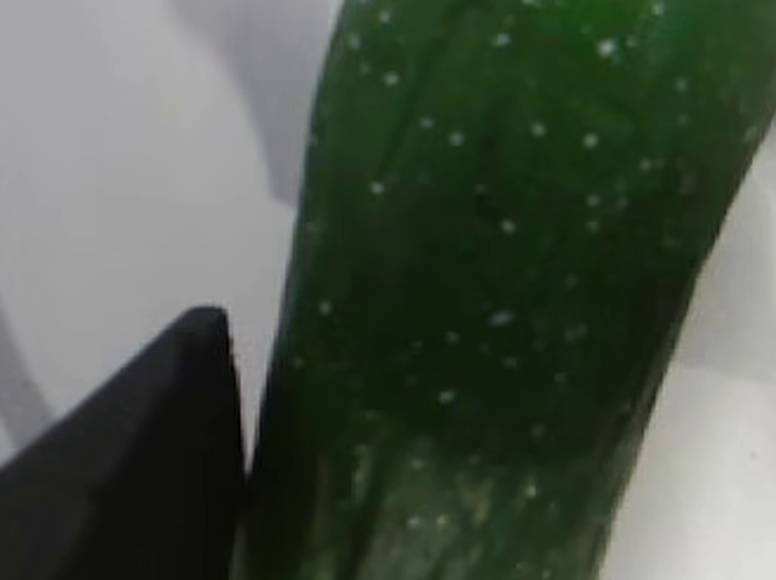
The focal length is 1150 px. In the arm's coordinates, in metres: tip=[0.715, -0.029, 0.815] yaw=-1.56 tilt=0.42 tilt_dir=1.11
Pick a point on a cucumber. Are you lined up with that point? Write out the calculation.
Cucumber: pixel (567, 161)
Going straight down, the gripper lands at: (510, 383)
Gap right in the picture ~ 0.011 m
Gap up in the picture ~ 0.030 m
Picture right, in the arm's axes = (cos(yaw), sin(yaw)) = (cos(-1.56), sin(-1.56)) = (0.011, -1.000)
Picture up, in the arm's axes = (-sin(yaw), cos(yaw)) = (1.000, 0.011)
Move = gap right * picture right + gap up * picture up = 0.011 * (0.011, -1.000) + 0.030 * (1.000, 0.011) = (0.030, -0.011) m
Target = tip + move = (0.715, -0.029) + (0.030, -0.011) = (0.745, -0.040) m
Length of the move = sqrt(0.030**2 + (-0.011)**2) = 0.032 m
Lined up (within 0.02 m)? 0.032 >= 0.02, so no
